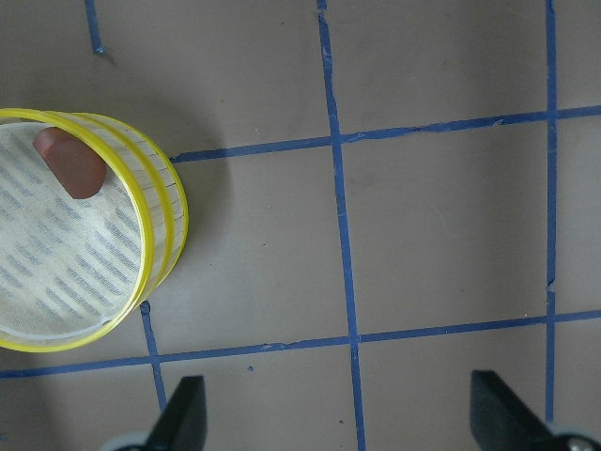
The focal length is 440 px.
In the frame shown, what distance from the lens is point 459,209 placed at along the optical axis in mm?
493

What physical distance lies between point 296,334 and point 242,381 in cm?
9.1

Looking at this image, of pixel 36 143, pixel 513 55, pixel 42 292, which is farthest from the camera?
pixel 513 55

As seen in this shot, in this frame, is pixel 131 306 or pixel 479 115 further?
pixel 479 115

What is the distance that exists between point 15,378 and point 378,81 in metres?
0.566

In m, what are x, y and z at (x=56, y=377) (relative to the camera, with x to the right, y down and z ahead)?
(-0.307, 0.189, 0.543)

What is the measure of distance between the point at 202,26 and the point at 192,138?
0.117 metres

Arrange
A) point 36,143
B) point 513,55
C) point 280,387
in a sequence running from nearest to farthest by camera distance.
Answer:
point 36,143 < point 513,55 < point 280,387

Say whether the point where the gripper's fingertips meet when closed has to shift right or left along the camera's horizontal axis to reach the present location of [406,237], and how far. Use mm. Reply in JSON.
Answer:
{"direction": "right", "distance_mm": 107}

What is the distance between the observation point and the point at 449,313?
522 millimetres

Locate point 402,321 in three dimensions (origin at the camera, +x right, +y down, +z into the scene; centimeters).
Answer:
(12.0, 11.6, 52.4)

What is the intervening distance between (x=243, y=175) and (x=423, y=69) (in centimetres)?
22.4

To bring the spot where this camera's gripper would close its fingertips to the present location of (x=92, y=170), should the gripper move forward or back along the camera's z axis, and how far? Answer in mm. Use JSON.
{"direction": "forward", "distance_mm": 239}

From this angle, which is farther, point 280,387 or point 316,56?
point 280,387

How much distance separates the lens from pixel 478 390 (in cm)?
13.8

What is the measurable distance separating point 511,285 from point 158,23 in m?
0.491

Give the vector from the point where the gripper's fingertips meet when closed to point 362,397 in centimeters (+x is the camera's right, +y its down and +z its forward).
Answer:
(6.3, 15.8, 38.6)

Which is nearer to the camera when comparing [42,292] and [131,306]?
[131,306]

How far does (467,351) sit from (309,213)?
0.257 m

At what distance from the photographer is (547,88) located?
0.466 meters

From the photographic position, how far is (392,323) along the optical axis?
1.723ft

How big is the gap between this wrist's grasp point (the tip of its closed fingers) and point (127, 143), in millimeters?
338

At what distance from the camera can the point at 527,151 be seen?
479 millimetres

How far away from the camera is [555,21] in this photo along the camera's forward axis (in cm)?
45.4

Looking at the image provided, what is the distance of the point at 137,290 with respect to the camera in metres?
0.389

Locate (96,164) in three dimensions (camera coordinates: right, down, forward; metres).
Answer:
(-0.188, -0.055, 0.398)

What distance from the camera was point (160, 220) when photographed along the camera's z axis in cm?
40.8
